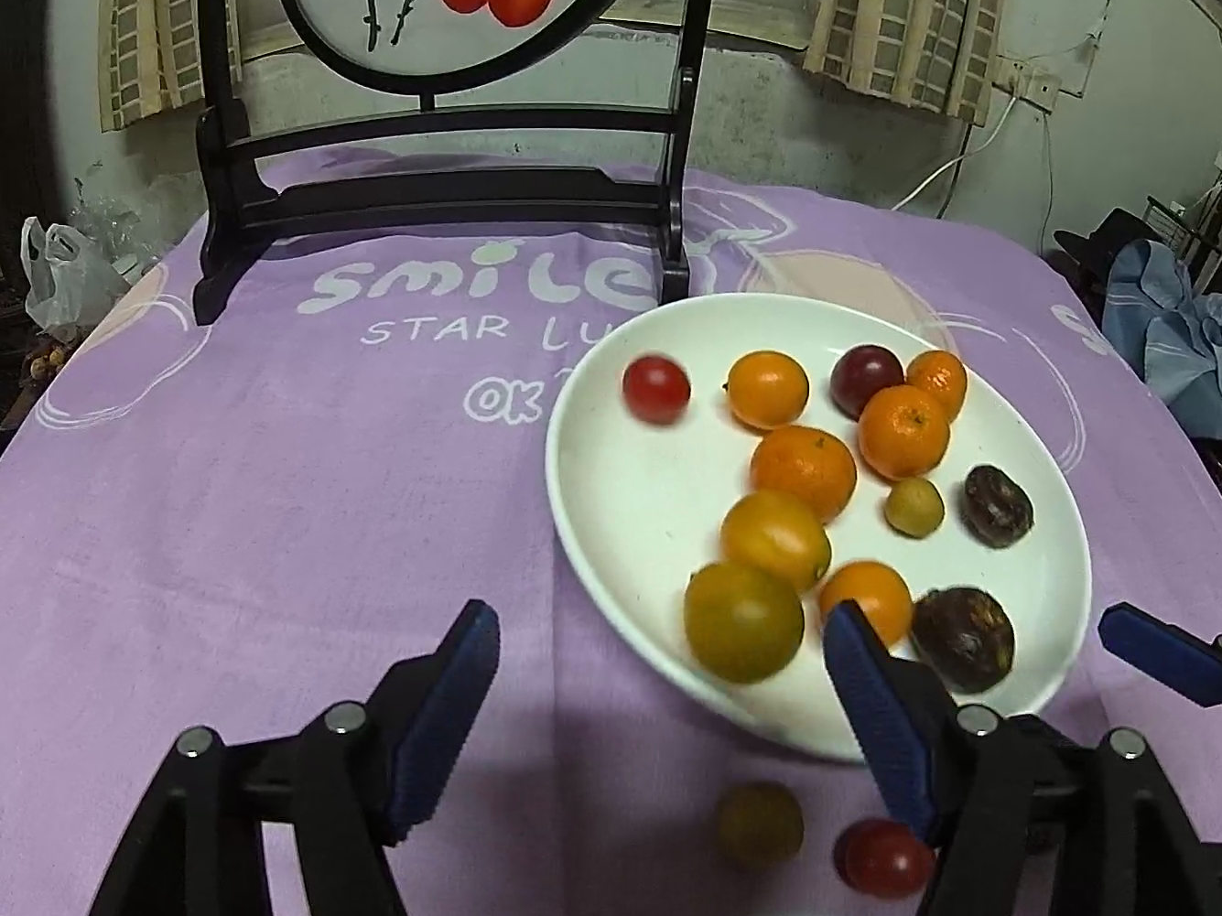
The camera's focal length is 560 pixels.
If you rotated the image a full 360 degrees, which side of the small red tomato at 656,384 would the dark brown fruit at 961,629 be on, right or left? Answer: Right.
To reach the dark brown fruit at 961,629 starting at the small red tomato at 656,384, which would be the wrong way to move in the image, right or left? Answer: Left.
